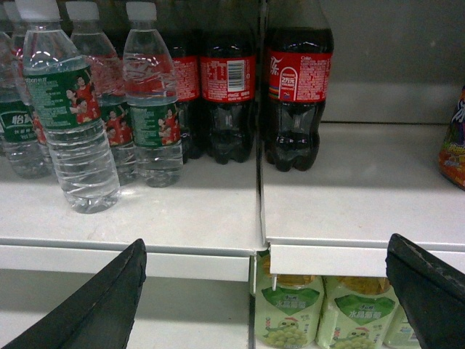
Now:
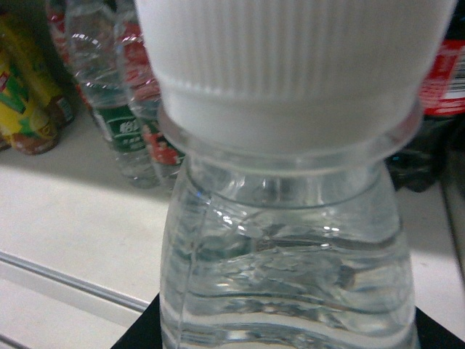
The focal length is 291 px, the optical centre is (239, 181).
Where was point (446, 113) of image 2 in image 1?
[233, 100]
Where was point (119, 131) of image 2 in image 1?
[11, 123]
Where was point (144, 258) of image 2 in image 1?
[31, 215]
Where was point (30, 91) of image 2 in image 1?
out of view
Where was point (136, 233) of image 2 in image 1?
[25, 203]
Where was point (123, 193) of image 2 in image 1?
[12, 182]
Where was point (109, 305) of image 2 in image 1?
out of view
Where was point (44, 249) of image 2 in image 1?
out of view
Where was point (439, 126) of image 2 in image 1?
[234, 110]
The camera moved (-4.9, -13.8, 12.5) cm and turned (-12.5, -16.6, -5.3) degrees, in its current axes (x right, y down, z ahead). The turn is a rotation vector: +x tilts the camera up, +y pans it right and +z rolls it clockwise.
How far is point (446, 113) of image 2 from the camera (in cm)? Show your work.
In image 1: (233, 100)
Lens distortion: small
Corrected for the turn = (233, 100) rotated by (12.5, 16.6, 5.3) degrees = (335, 24)
Disparity in x = 335 - 446 = -111 px
Pixels from centre = 335 - 239 = 96 px
Depth = (focal length × move right - pixels from centre × move ahead) / disparity = (291 × (-4.9) - 96 × 12.5) / (-111) = (-1425.9 - 1200) / (-111) = -2625.9 / (-111) = 23.7 cm
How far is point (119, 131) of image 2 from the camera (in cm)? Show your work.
In image 1: (11, 123)
Lens distortion: small
Corrected for the turn = (11, 123) rotated by (12.5, 16.6, 5.3) degrees = (122, 52)
Disparity in y = 52 - 131 = -79 px
Pixels from centre = 52 - 181 = -129 px
Depth = (focal length × move down - pixels from centre × move ahead) / disparity = (291 × (-13.8) - (-129) × 12.5) / (-79) = (-4015.8 - (-1612.5)) / (-79) = -2403.3 / (-79) = 30.4 cm
